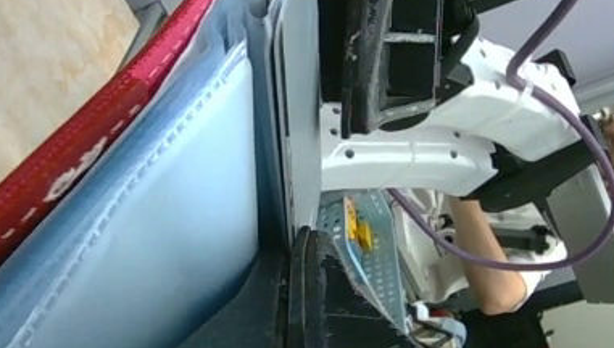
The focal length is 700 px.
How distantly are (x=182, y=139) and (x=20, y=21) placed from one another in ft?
1.520

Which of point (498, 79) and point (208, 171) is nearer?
point (208, 171)

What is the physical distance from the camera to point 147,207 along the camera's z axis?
0.090m

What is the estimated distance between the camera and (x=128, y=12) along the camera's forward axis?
0.684 m

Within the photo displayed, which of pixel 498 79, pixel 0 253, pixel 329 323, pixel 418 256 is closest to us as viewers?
pixel 0 253

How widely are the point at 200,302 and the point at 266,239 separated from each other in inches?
1.08

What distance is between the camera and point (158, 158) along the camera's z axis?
3.62 inches

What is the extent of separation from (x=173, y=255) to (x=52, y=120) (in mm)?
442

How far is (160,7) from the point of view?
2.483 feet

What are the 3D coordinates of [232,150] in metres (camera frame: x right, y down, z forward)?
(-0.012, -0.004, 0.110)

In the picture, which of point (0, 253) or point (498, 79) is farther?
point (498, 79)

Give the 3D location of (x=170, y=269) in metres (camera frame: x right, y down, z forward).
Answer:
(-0.019, 0.013, 0.095)

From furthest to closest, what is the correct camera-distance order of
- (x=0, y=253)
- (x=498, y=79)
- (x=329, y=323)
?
(x=498, y=79)
(x=329, y=323)
(x=0, y=253)

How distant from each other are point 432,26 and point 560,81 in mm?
332

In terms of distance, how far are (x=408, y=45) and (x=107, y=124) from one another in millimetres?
165

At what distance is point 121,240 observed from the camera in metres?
0.085

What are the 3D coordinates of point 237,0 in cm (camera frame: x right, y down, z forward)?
(-1.2, -2.9, 11.7)

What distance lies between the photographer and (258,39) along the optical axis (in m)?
0.116

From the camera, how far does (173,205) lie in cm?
9.5

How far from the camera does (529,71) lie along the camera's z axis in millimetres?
495

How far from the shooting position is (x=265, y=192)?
0.408ft

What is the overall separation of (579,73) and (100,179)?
79.8 centimetres
